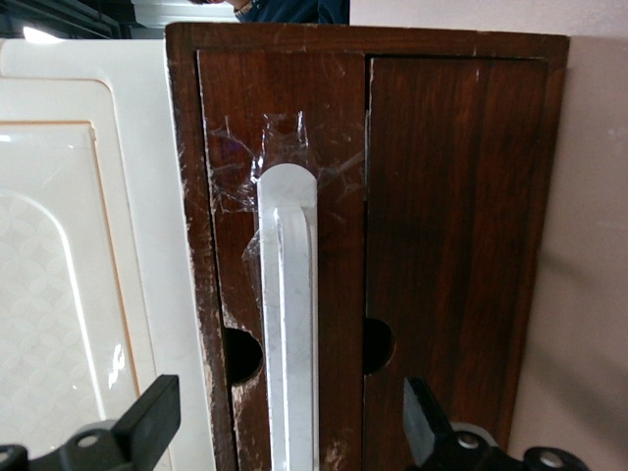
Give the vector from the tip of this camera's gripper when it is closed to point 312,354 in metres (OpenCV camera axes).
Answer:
(0.010, 0.003, 0.024)

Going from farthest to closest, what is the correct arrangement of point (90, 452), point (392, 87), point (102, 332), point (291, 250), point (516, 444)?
point (516, 444) → point (102, 332) → point (392, 87) → point (291, 250) → point (90, 452)

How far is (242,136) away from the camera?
0.19 m

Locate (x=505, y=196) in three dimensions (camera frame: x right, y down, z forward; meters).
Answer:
(0.110, -0.026, 0.221)

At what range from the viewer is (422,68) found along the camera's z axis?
191 millimetres

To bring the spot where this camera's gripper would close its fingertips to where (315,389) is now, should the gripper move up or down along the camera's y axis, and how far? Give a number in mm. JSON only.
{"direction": "down", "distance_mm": 24}

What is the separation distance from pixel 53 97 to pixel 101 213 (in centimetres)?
5.8

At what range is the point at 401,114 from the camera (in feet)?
0.64

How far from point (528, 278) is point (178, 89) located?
230 millimetres

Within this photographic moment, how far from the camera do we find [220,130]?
0.603ft

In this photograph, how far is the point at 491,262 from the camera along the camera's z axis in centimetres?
23.2

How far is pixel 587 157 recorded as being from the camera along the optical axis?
7.85 inches

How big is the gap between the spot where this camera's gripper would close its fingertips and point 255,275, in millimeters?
59

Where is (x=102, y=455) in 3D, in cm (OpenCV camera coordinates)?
(-5.4, 5.4, 9.4)

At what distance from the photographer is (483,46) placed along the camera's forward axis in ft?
0.65

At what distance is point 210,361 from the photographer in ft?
0.73

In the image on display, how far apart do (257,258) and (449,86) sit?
0.442 ft

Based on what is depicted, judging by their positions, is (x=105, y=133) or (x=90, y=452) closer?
(x=90, y=452)

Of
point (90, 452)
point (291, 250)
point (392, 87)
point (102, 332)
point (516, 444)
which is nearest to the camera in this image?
point (90, 452)

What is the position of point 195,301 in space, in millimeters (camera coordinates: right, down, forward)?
(-67, 34, 211)

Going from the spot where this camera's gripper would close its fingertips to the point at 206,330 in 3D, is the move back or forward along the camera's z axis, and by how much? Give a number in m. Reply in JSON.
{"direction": "forward", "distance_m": 0.052}

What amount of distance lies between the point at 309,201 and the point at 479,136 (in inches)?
3.94

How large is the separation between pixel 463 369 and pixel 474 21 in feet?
0.84

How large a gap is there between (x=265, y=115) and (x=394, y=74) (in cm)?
6.8

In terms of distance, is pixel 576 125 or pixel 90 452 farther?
pixel 576 125

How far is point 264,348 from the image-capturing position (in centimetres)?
22.1

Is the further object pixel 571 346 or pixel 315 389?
pixel 571 346
